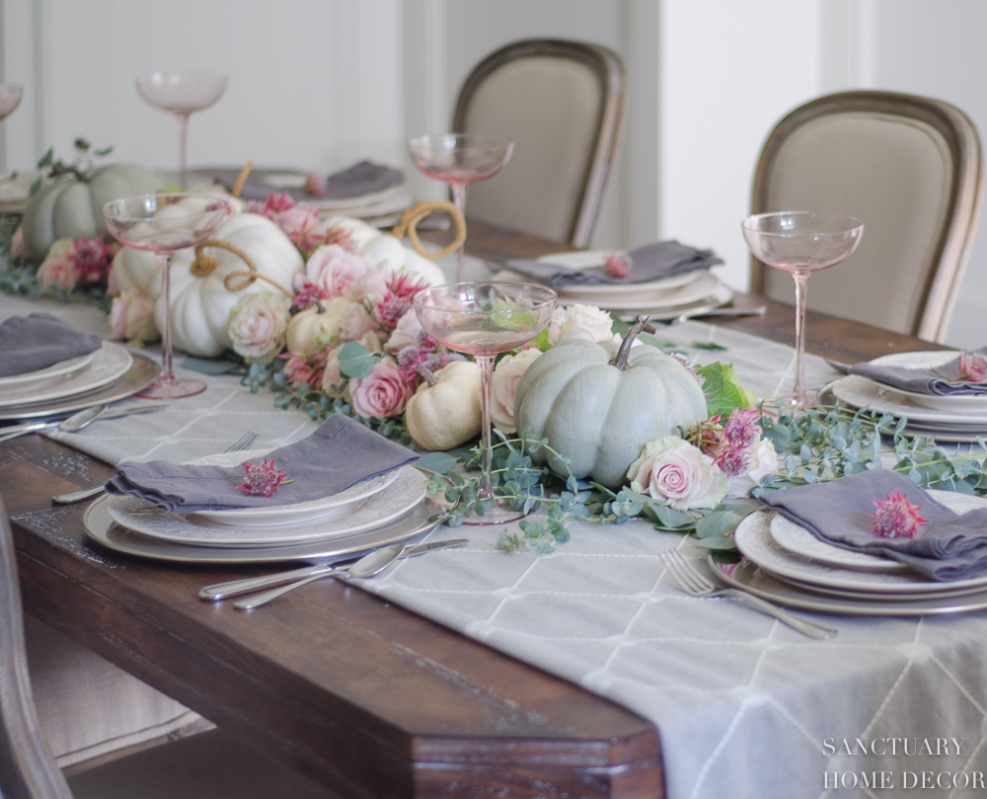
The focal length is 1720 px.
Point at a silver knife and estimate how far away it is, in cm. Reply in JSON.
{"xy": [307, 572], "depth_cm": 142.8}
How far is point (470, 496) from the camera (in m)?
1.559
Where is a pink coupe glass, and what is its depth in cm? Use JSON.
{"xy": [484, 340], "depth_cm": 152.4}
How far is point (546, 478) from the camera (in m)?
1.625
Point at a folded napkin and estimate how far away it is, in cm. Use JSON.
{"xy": [299, 464], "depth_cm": 158.9}
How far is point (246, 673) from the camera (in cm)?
132.1
